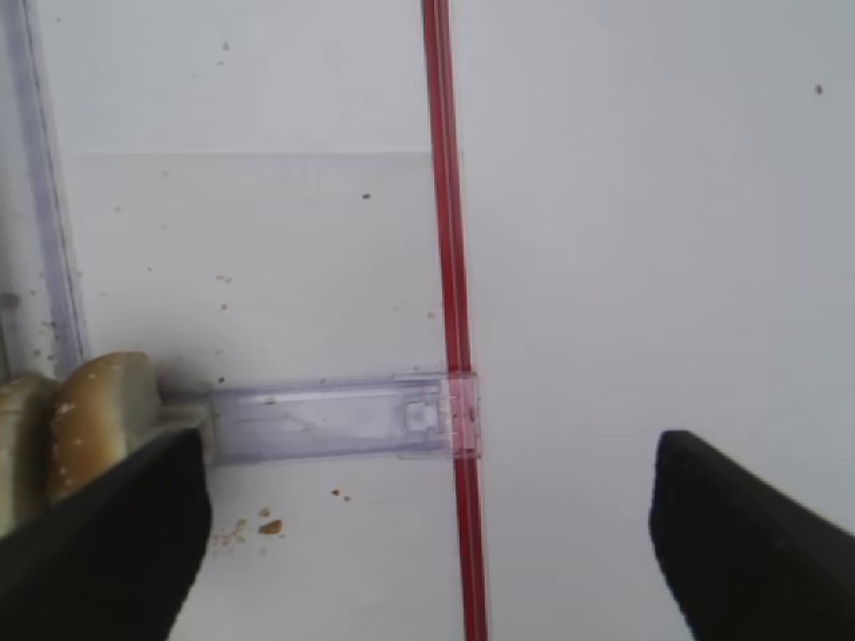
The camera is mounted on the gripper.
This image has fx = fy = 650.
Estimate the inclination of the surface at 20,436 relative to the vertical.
0 deg

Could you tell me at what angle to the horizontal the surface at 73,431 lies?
32 deg

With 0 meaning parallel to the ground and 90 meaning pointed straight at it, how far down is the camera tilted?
79 deg

